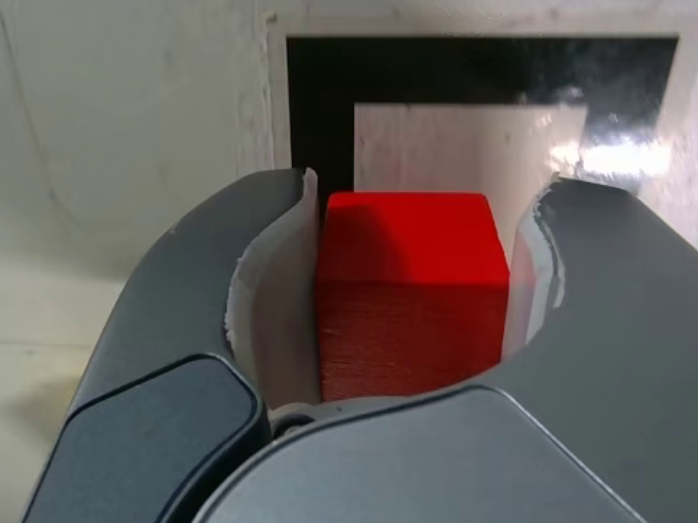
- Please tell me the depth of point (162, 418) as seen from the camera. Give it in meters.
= 0.067
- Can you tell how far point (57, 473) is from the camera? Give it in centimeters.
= 6.3
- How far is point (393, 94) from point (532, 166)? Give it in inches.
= 1.7
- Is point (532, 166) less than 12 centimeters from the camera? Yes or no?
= no
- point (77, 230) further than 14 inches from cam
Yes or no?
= no
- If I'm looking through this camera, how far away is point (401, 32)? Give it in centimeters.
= 14.1
